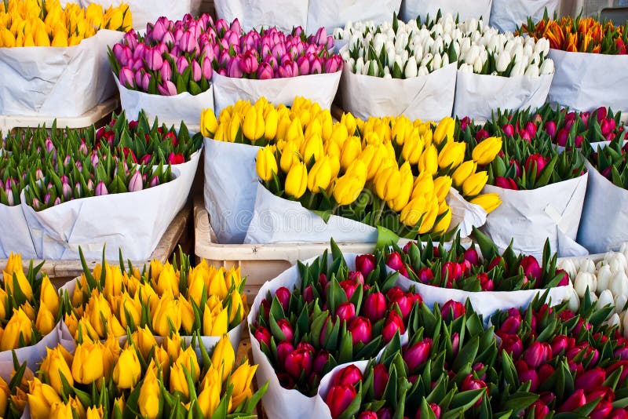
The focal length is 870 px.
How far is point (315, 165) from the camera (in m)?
1.289
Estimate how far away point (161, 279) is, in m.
1.111
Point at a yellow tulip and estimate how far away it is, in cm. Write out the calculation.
Pixel: (224, 357)
Edges: (224, 335), (224, 380)
Size in pixels = 380 - 335 = 45 px
Physical size: about 5.1 cm
Depth = focal length * physical size / size in pixels = 870 * 5.1 / 45 = 98.6 cm
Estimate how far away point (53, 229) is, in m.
1.292
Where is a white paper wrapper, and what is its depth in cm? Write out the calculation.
Pixel: (110, 220)
Edges: (34, 242), (187, 197)
Size in pixels = sqrt((187 - 34)^2 + (242 - 197)^2) = 159 px
Physical size: about 24.2 cm
Depth = focal length * physical size / size in pixels = 870 * 24.2 / 159 = 132.4 cm
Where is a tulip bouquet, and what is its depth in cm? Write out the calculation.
Pixel: (155, 300)
Edges: (67, 304), (245, 297)
Size in pixels = sqrt((245 - 67)^2 + (304 - 297)^2) = 178 px
Physical size: about 21.9 cm
Depth = focal length * physical size / size in pixels = 870 * 21.9 / 178 = 107.0 cm
